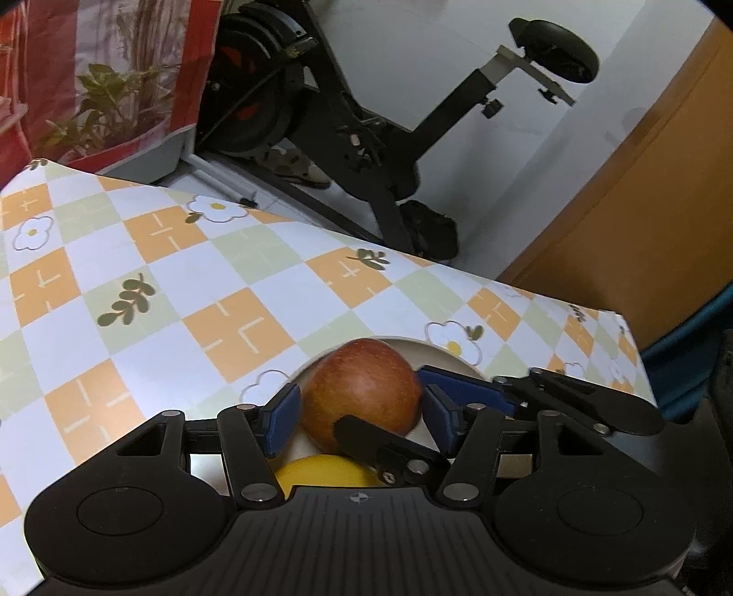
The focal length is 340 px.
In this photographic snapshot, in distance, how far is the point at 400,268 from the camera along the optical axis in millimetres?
312

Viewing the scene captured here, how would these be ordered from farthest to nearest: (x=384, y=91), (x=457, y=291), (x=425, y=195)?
(x=425, y=195) → (x=384, y=91) → (x=457, y=291)

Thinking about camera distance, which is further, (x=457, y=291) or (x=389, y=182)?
(x=389, y=182)

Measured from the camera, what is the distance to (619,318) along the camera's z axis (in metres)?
0.46

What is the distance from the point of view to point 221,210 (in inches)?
10.69

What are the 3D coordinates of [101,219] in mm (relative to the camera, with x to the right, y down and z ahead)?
(-208, -73, 211)

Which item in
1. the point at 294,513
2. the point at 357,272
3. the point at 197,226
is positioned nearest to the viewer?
the point at 294,513

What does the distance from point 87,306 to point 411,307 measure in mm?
249

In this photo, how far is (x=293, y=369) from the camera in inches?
8.40

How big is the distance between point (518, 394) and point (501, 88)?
98.0cm

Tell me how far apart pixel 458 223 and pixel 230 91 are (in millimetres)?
857

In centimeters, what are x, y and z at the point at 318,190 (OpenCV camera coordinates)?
(-13.7, -40.0, 109.5)

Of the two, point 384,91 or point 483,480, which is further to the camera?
point 384,91

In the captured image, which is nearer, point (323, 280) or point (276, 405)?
point (276, 405)

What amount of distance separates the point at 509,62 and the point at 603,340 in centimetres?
57.5

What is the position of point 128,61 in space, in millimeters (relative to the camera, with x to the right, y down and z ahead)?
(-473, -508, 436)

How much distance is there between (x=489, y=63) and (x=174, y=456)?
2.618 ft

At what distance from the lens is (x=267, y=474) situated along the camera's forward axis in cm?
6.6

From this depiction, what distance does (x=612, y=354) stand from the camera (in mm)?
391

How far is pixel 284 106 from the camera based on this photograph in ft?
2.56

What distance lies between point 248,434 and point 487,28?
42.26 inches

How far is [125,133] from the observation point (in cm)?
56.7

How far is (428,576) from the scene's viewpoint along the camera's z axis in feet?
0.13
